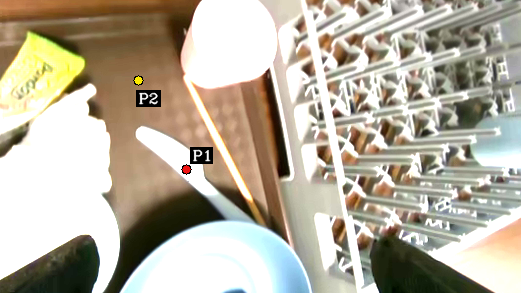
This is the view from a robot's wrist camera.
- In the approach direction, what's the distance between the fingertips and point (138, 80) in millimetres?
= 233
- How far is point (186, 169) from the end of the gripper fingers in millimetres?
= 229
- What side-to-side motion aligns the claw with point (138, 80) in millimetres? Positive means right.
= -96
